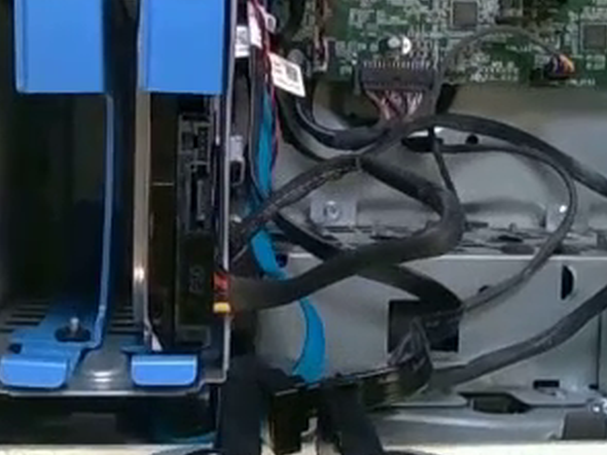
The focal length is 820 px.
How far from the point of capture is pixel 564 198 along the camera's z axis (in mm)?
373

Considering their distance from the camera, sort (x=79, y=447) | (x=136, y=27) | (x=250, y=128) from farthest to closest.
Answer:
1. (x=250, y=128)
2. (x=136, y=27)
3. (x=79, y=447)

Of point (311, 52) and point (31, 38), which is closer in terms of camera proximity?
point (31, 38)

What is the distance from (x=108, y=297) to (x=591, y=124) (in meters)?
0.241

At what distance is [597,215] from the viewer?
1.211 feet

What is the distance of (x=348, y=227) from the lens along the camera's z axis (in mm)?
350

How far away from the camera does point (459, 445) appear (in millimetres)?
212

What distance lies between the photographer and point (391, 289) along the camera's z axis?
0.272m

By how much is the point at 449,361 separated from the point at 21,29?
17.1 cm

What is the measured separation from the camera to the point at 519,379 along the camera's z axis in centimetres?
28.1

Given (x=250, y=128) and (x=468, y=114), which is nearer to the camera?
(x=250, y=128)

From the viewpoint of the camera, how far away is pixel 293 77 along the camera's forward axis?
29.4 cm

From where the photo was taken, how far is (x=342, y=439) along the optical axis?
0.131 meters

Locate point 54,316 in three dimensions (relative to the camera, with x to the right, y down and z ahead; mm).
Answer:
(-77, 27, 250)

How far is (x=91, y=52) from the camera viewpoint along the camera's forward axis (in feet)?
0.637

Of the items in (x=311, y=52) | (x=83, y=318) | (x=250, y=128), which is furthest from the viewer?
(x=311, y=52)

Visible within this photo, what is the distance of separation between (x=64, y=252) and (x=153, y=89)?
0.506 feet

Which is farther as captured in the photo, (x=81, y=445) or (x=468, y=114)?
(x=468, y=114)

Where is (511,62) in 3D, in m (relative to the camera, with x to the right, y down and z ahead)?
(0.088, -0.071, 0.354)

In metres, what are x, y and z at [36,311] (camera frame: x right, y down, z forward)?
(-0.086, 0.027, 0.259)

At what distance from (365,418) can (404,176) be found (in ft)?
0.673

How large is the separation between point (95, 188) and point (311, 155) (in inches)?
3.65

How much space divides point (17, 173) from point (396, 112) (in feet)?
0.512
